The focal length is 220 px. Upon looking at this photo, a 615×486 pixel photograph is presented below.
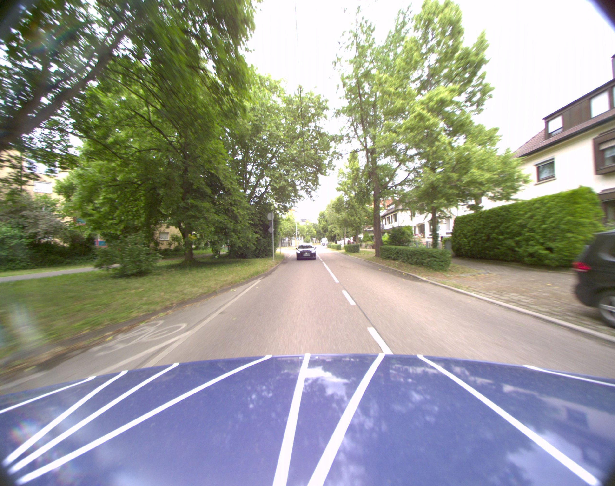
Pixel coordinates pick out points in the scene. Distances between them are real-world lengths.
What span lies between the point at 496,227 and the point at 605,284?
29.4 ft

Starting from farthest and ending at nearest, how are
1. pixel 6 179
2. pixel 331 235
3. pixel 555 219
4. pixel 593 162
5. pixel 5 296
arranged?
pixel 331 235
pixel 593 162
pixel 555 219
pixel 6 179
pixel 5 296

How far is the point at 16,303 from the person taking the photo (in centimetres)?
574

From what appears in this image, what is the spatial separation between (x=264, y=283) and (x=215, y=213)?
5.36m

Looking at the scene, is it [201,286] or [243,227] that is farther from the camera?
[243,227]

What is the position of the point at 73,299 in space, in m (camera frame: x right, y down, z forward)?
(-6.60, 1.59, 6.17)

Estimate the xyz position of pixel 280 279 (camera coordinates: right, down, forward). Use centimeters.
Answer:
(-131, 173, 1024)

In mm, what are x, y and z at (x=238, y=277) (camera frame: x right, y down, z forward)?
(-2974, 1500, 9415)

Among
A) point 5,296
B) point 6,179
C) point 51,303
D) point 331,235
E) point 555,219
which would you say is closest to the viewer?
point 51,303

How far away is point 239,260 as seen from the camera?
18801 millimetres

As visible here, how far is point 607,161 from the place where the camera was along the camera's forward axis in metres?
10.7

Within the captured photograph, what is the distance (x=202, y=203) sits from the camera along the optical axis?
440 inches

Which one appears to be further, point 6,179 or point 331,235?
point 331,235

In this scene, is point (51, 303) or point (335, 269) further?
point (335, 269)

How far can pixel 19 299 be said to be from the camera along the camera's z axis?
6069 millimetres

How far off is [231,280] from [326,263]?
8.73 metres

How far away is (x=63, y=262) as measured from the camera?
18.1m

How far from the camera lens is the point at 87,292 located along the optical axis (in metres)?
6.86

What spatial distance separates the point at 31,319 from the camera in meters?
4.57

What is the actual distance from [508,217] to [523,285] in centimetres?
504

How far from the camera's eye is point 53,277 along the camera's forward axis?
35.1ft

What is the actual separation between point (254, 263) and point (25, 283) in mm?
9925

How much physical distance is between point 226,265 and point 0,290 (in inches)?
337
